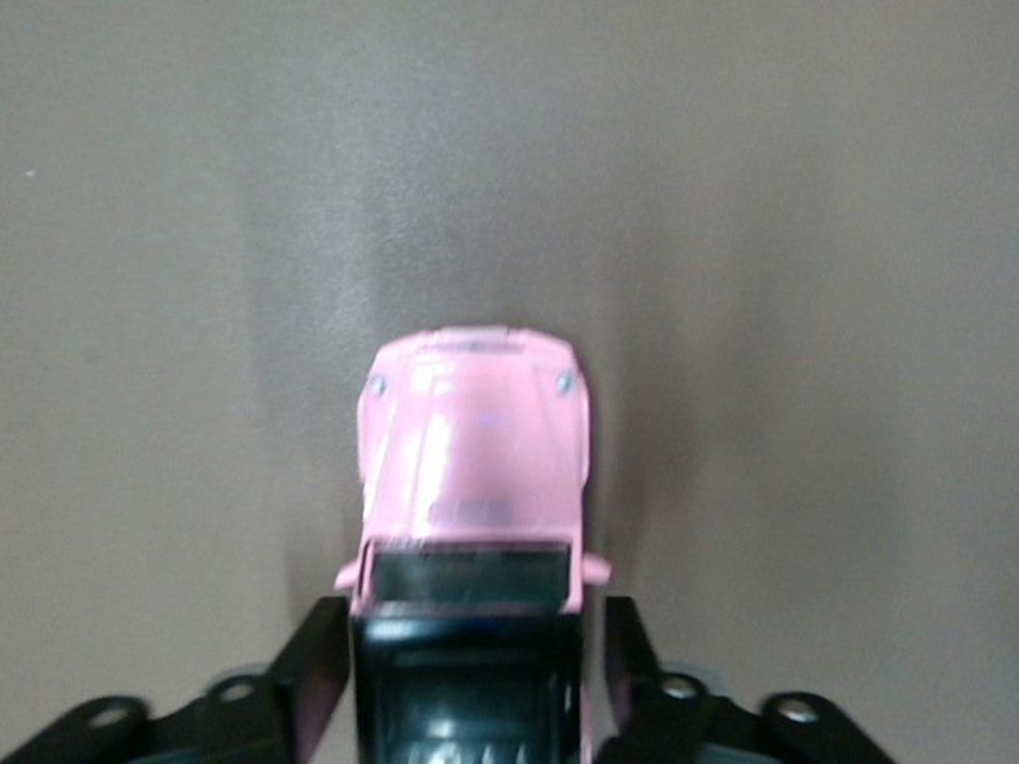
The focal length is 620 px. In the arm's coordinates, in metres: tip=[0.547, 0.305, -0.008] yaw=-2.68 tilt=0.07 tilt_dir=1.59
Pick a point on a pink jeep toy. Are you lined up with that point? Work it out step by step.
Pink jeep toy: at (472, 569)
Spot straight below the gripper: (475, 622)
Offset right in the image: about 0.003 m
Offset up in the image: about 0.028 m
Image right, in the arm's axes = (cos(yaw), sin(yaw)) = (cos(-2.68), sin(-2.68)) = (-0.895, -0.445)
Image up, in the arm's axes = (-sin(yaw), cos(yaw)) = (0.445, -0.895)
Move = offset right * image right + offset up * image up = 0.003 * (-0.895, -0.445) + 0.028 * (0.445, -0.895) = (0.010, -0.026) m
Goal = tip + move = (0.547, 0.305) + (0.010, -0.026) = (0.557, 0.279) m
Distance to move = sqrt(0.010^2 + (-0.026)^2) = 0.028 m
Lined up (within 0.02 m)? 0.028 >= 0.02, so no
